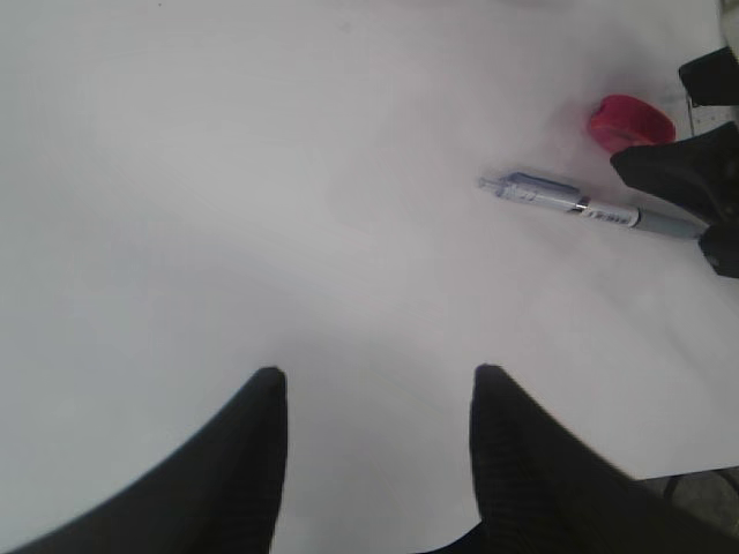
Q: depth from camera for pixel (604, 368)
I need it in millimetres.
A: 337 millimetres
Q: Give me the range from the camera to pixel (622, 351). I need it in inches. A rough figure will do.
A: 13 inches
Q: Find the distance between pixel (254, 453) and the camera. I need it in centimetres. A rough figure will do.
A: 9 centimetres
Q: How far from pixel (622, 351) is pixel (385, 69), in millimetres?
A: 213 millimetres
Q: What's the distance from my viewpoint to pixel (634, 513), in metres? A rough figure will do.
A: 0.07 metres
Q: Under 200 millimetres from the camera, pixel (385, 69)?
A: Nope
